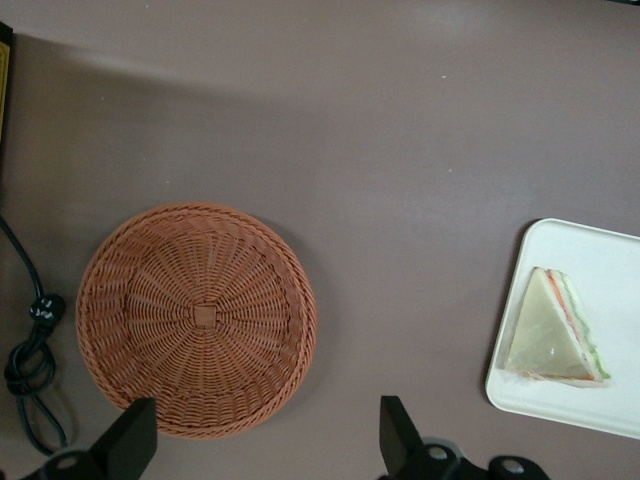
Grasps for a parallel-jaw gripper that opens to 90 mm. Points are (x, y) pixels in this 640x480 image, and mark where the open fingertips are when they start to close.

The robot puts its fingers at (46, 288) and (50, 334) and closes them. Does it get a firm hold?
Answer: Yes

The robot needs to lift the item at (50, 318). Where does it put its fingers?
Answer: [[47, 337], [49, 284]]

